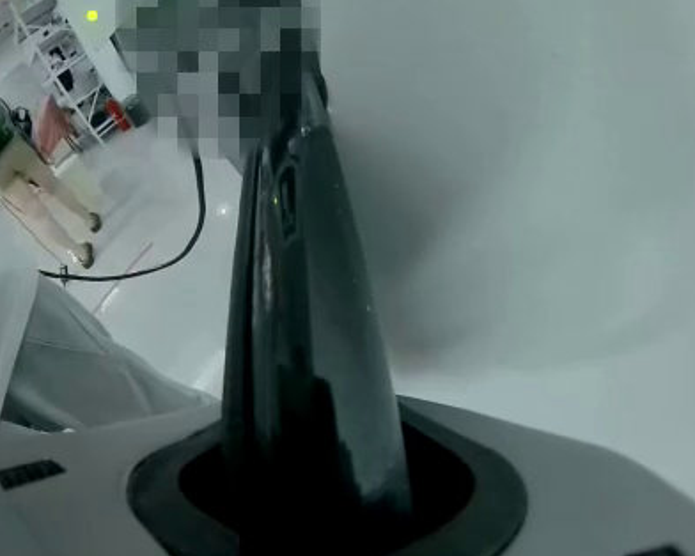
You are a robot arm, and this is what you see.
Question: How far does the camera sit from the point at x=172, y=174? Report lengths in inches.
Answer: about 65.8 inches

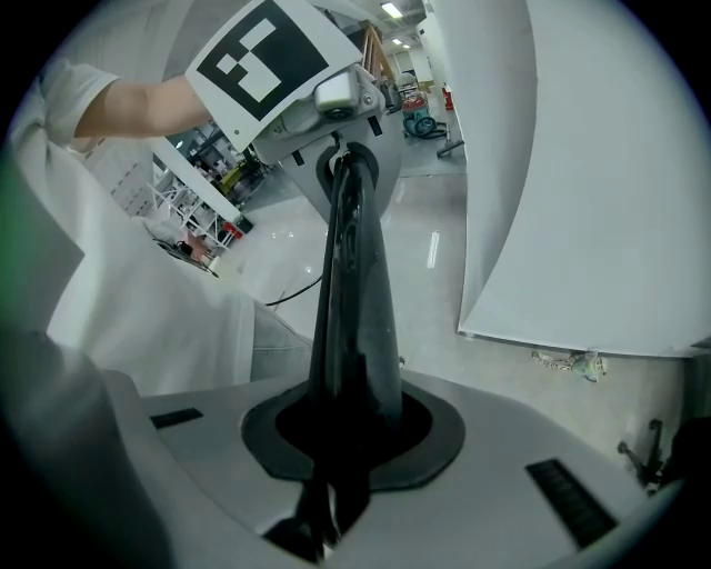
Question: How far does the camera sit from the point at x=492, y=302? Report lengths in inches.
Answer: about 16.7 inches

